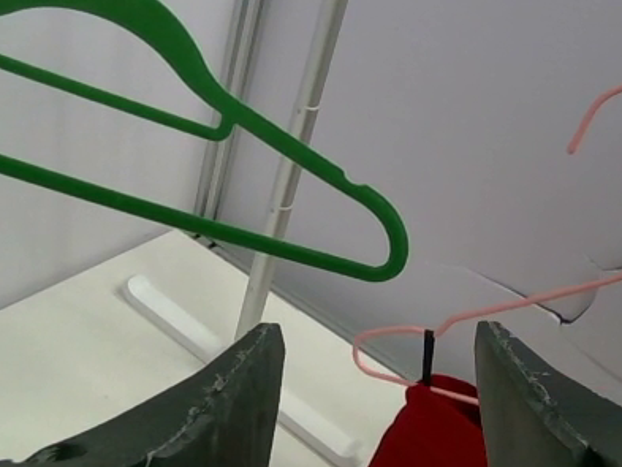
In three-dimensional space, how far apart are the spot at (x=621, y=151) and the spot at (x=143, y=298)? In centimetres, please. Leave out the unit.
58.9

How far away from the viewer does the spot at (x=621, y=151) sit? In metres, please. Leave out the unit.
0.645

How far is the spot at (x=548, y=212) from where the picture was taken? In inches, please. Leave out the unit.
27.9

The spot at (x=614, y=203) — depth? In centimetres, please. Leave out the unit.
66.5

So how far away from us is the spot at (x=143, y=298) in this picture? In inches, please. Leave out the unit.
31.2

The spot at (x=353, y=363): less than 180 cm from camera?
Yep

